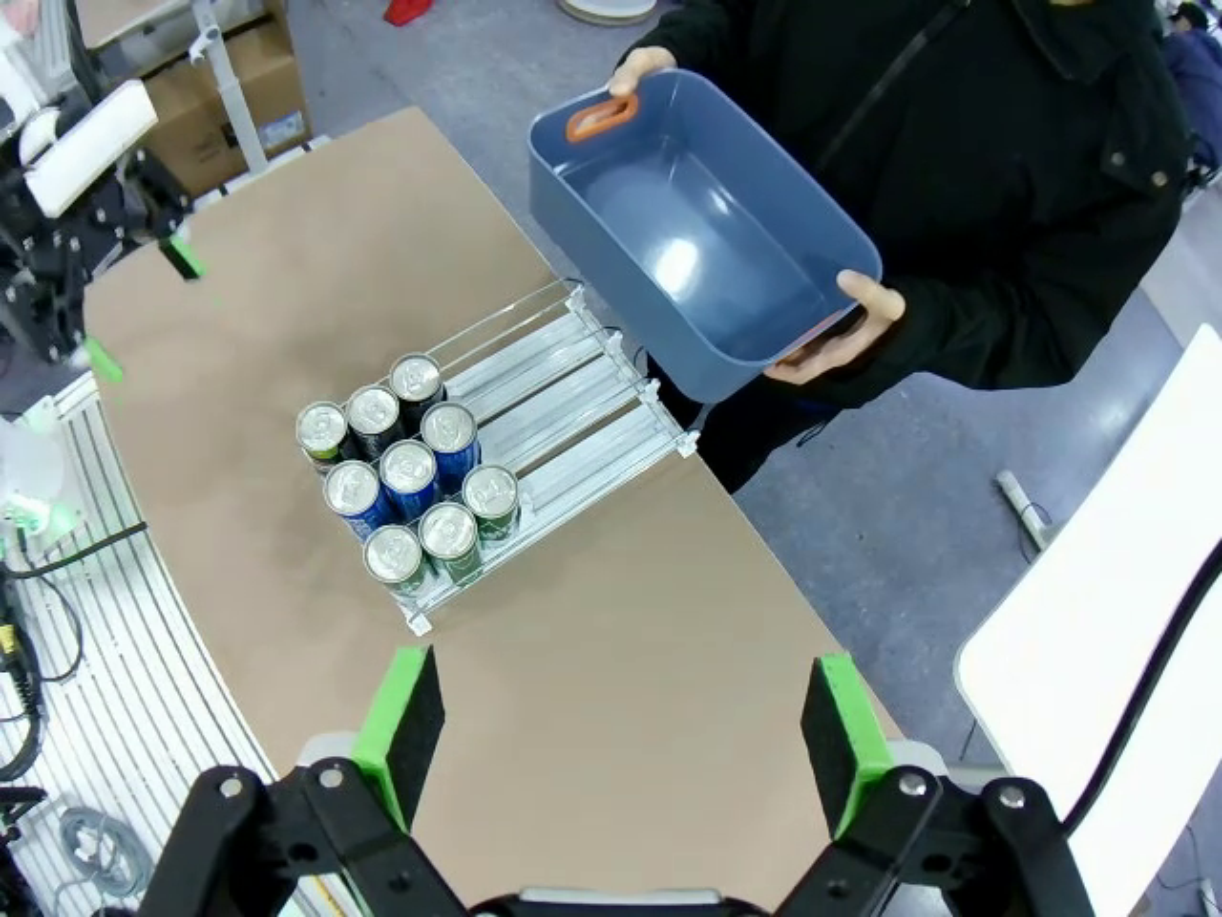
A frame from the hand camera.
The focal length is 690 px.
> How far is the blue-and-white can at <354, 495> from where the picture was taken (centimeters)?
59.0
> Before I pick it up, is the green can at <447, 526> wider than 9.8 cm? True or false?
False
